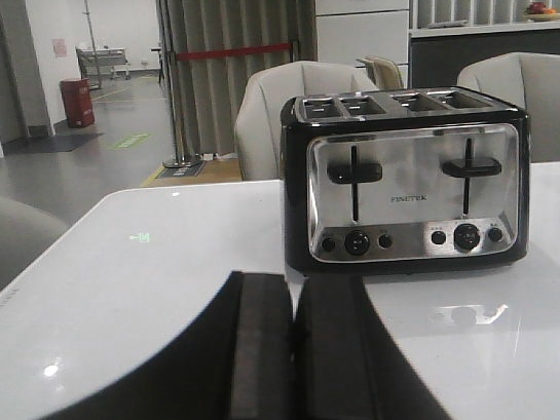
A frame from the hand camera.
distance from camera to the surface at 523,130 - 500 millimetres.
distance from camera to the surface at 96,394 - 69 millimetres.
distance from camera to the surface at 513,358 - 413 millimetres.
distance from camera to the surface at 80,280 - 611 millimetres.
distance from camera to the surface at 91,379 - 434 millimetres.
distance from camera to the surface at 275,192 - 879 millimetres.
